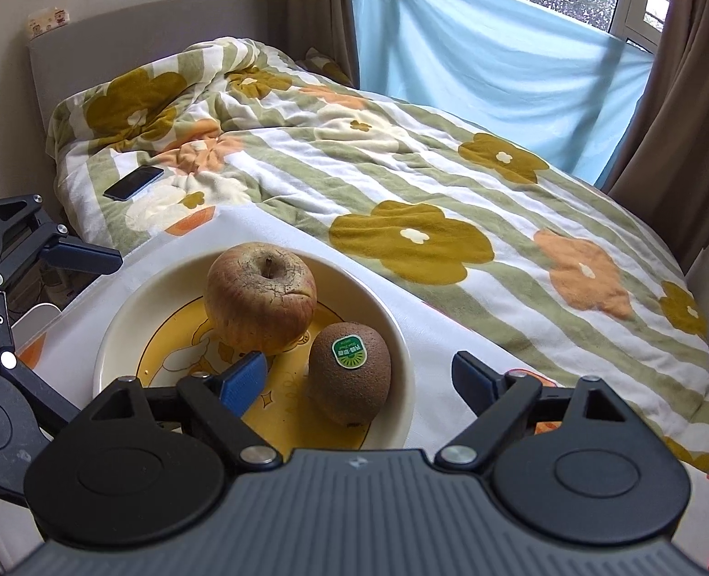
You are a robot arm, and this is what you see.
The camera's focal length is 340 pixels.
* **the spot at pixel (532,251) depth (metres):** 0.645
* **the spot at pixel (120,323) distance from lens (metres):** 0.189
* **range to the spot at pixel (510,296) (metres):** 0.544
* **the spot at pixel (532,251) to the spot at pixel (510,296) dist (metres):** 0.173
